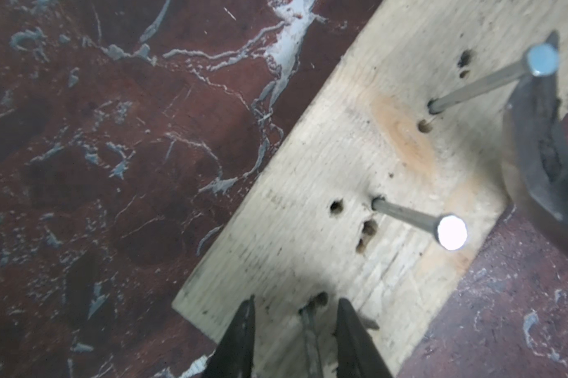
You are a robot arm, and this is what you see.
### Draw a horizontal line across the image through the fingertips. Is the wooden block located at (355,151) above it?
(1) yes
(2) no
1

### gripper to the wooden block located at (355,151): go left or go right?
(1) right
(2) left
1

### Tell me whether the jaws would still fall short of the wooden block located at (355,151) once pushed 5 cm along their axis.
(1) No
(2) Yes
1

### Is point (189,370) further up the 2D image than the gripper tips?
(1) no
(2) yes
1

